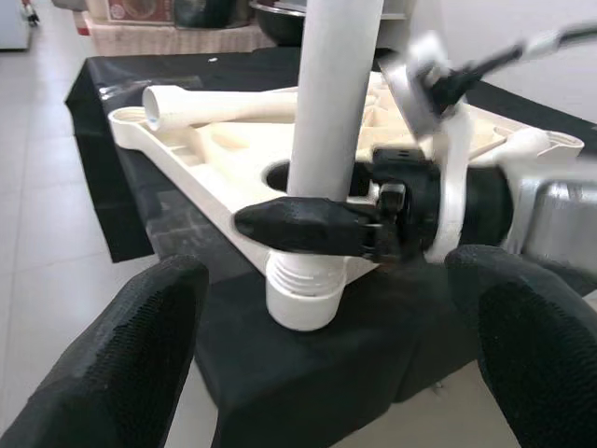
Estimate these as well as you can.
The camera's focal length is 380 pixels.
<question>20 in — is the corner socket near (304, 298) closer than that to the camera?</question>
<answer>Yes</answer>
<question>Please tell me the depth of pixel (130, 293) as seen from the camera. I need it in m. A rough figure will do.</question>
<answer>Approx. 0.07 m</answer>
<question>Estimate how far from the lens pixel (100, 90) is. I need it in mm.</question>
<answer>Approx. 651 mm</answer>
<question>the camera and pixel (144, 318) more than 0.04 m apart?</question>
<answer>Yes</answer>
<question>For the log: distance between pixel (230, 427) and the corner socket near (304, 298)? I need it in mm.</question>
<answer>Approx. 88 mm</answer>
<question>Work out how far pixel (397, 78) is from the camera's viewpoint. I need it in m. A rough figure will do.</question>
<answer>Approx. 0.19 m</answer>
